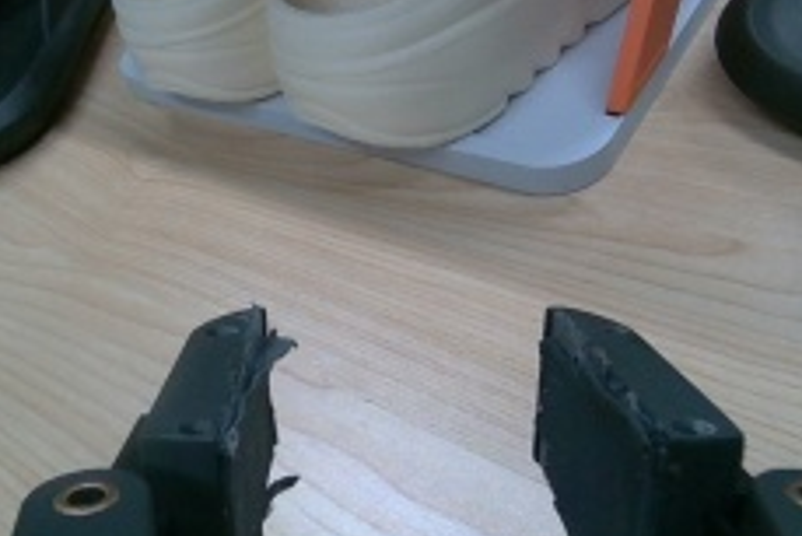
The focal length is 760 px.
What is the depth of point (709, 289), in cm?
21.7
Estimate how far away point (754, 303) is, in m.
0.211
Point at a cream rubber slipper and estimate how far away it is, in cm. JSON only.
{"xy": [432, 1], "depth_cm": 23.3}
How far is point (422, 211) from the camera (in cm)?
26.7
